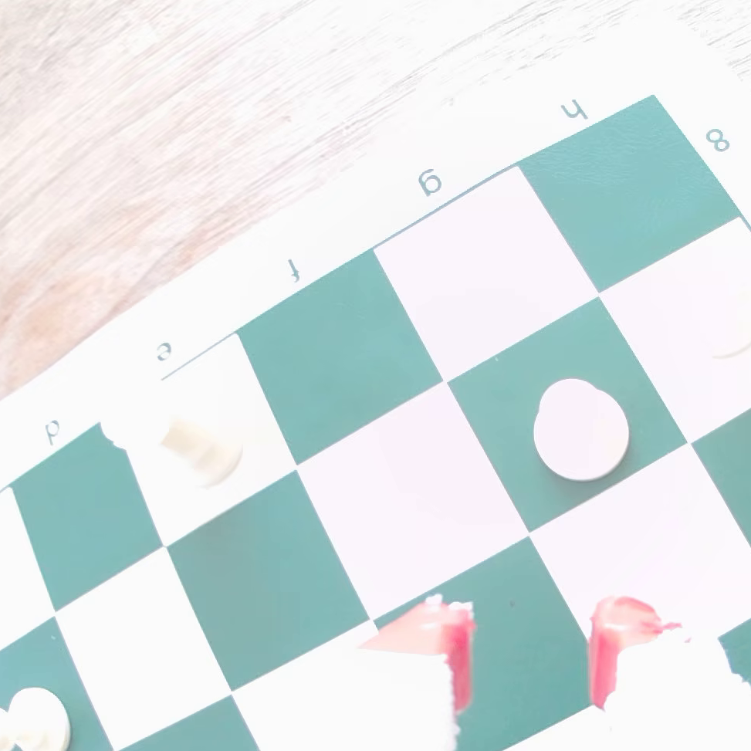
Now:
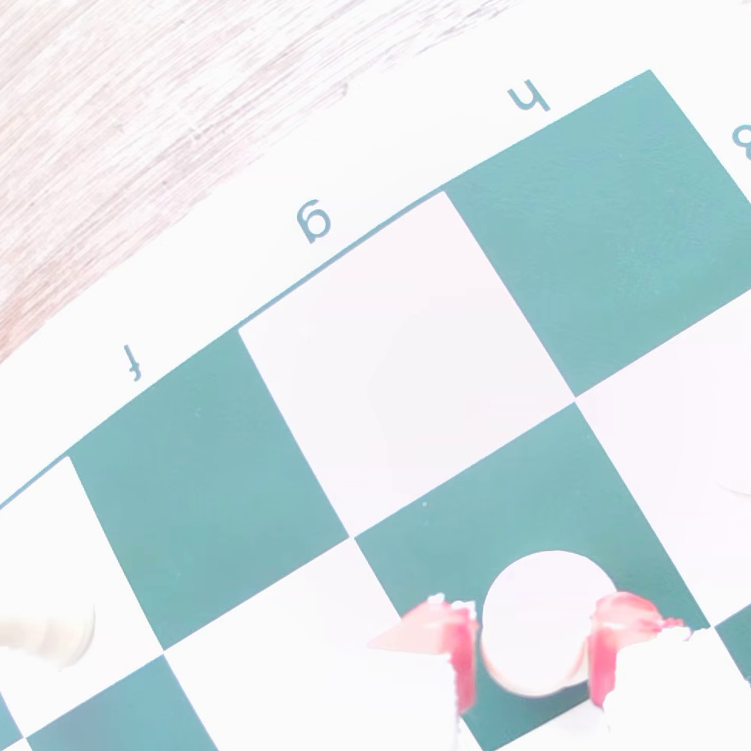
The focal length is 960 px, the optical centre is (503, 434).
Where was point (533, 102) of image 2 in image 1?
[577, 113]
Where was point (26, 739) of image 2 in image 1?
[166, 547]
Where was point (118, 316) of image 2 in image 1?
[284, 240]
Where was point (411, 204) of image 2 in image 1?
[495, 173]
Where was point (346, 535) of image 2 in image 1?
[441, 380]
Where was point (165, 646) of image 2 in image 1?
[298, 462]
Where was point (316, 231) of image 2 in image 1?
[431, 189]
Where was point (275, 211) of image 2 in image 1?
[403, 175]
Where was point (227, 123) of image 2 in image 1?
[368, 119]
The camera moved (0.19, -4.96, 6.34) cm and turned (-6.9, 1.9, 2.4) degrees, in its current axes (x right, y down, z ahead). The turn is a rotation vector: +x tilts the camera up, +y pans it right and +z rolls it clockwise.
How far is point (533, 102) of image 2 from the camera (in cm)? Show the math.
In image 1: (577, 113)
Lens distortion: too large to triangulate
Depth by eye ≈ 13.8 cm
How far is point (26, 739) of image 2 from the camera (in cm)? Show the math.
In image 1: (166, 547)
Lens distortion: too large to triangulate
Depth by eye ≈ 14.1 cm
